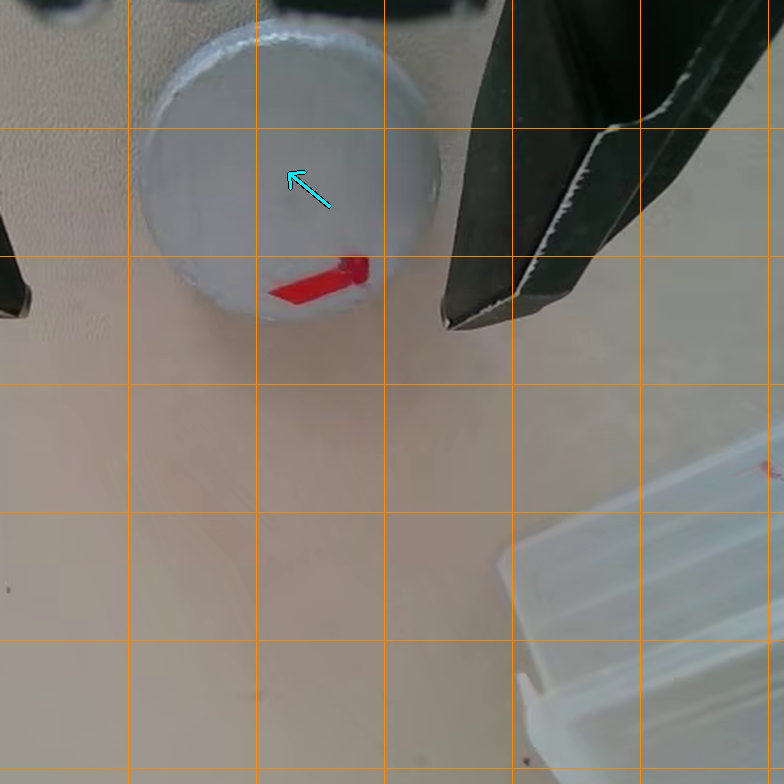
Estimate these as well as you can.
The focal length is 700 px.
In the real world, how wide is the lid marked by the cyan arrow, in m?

Approximately 0.045 meters

